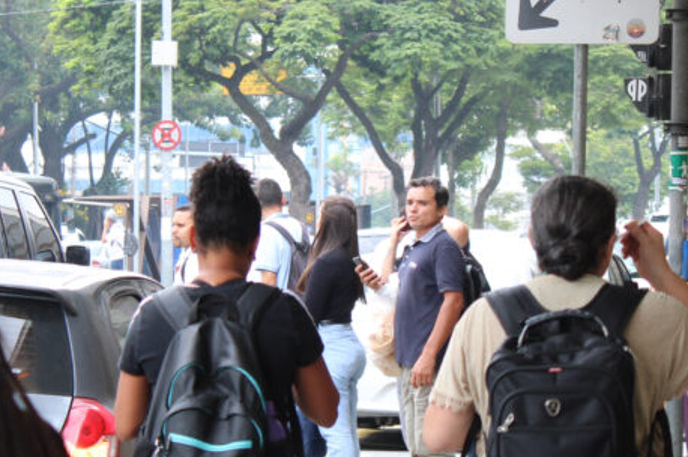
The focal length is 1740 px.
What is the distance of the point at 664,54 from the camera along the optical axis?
31.8 ft

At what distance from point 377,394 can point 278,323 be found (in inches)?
384

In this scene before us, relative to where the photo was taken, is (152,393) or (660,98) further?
(660,98)

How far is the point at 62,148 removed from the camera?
6393 cm

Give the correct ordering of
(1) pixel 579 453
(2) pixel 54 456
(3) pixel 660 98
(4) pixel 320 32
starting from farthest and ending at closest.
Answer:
(4) pixel 320 32
(3) pixel 660 98
(1) pixel 579 453
(2) pixel 54 456

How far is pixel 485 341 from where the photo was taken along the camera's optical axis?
4052 millimetres

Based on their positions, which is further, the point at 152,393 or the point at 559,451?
the point at 152,393

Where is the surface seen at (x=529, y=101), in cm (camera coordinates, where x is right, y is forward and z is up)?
(508, 4785, 348)

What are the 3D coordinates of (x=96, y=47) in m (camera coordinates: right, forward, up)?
(-6.97, 48.82, 5.11)

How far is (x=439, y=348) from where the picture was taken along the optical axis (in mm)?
8668

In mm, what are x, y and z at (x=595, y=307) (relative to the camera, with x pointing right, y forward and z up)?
(576, 4004, -181)

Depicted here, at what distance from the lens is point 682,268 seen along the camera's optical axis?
10.1 meters

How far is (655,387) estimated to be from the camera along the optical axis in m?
4.01

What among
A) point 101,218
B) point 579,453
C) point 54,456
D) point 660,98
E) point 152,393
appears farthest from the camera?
point 101,218

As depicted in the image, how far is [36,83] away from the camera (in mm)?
60742

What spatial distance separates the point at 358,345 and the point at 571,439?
254 inches

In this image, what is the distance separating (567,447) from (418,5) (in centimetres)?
4018

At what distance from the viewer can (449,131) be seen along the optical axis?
153 ft

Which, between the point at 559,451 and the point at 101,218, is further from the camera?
the point at 101,218

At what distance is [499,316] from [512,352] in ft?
0.58

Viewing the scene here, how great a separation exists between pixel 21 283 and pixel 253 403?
229 centimetres

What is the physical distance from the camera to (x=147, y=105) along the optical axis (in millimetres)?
54870

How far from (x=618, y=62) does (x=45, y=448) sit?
150 ft
